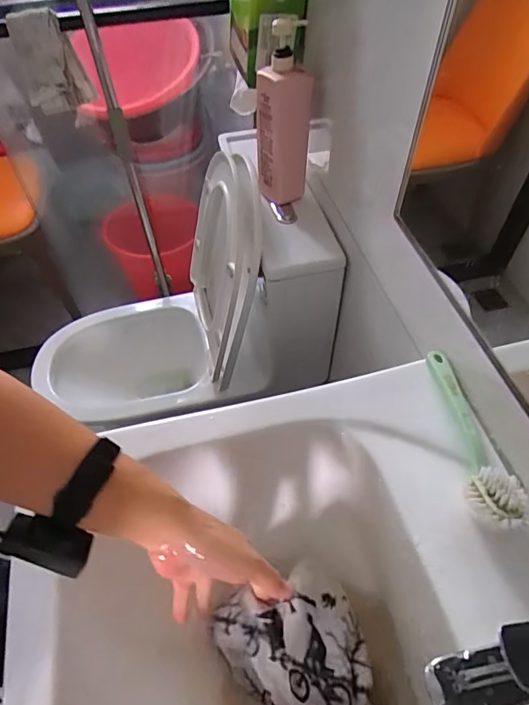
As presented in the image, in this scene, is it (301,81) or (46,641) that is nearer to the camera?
(46,641)

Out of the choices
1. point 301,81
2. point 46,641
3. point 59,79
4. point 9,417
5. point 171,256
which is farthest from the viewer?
point 171,256

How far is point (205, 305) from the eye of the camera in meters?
1.224

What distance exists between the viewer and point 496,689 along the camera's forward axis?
302 mm

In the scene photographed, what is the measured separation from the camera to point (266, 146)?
0.854 metres

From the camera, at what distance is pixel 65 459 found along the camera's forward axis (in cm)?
35.7

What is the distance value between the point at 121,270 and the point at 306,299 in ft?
2.359

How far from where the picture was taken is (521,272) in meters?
1.827

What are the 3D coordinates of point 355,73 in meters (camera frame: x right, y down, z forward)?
(0.198, -0.605, 1.009)

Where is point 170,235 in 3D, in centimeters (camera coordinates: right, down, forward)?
(-29.9, -37.2, 146.7)

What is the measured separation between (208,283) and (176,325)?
0.165m

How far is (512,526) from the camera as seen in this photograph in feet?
1.387

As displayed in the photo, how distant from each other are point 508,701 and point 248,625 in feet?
0.818

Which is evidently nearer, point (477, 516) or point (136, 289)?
point (477, 516)

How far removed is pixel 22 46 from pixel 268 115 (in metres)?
0.477

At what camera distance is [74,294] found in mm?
1594

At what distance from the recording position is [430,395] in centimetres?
53.6

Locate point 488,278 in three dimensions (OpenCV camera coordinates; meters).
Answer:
(0.881, -0.293, 1.863)

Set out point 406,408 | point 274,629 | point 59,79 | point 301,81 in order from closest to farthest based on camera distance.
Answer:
point 274,629, point 406,408, point 301,81, point 59,79

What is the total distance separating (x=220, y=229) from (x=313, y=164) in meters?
0.279

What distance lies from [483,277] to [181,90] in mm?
1315

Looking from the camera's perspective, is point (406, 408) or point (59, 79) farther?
point (59, 79)

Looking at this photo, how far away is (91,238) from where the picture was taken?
1.550 meters
